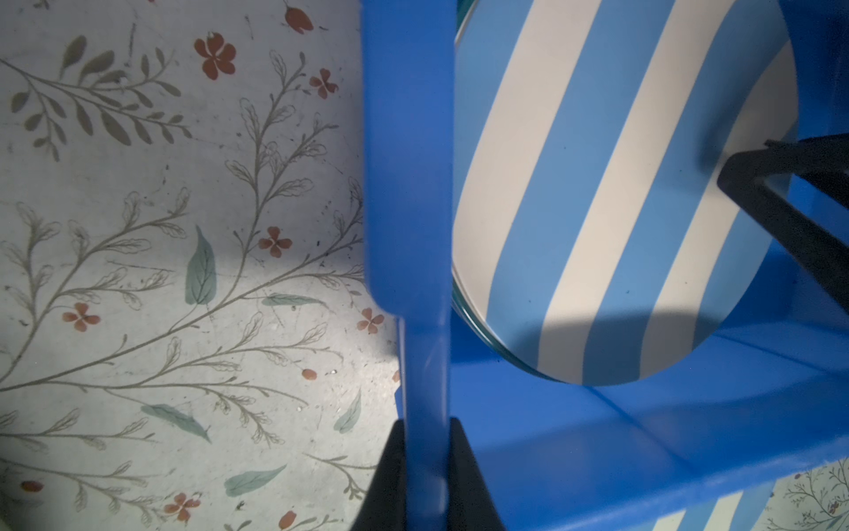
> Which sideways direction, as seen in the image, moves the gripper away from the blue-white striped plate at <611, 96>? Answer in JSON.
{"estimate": "left"}
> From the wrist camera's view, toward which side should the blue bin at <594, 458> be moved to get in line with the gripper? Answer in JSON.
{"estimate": "left"}
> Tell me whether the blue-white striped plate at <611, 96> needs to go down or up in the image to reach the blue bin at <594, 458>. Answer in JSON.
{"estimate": "down"}
